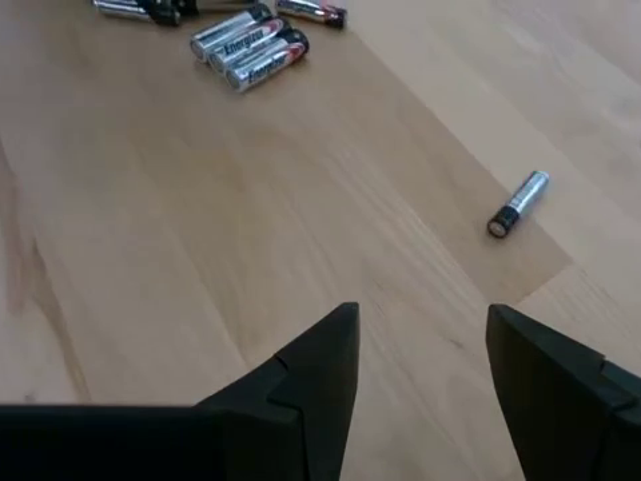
Along the gripper's forward direction, how far do the fingertips have left to the small battery at x=514, y=209 in m? Just the number.
0.099

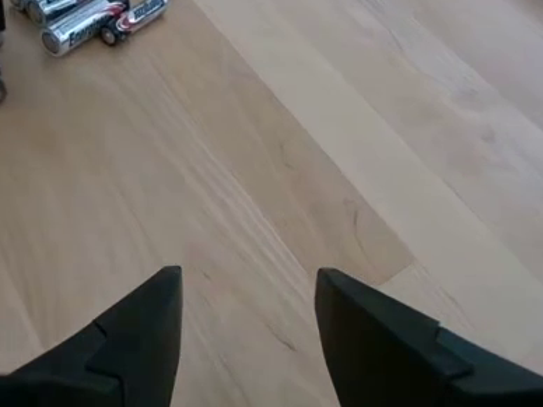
Along the gripper's forward direction, how far do the fingertips have left to the shiny metallic battery at x=146, y=11 in m? Just the number.
0.151

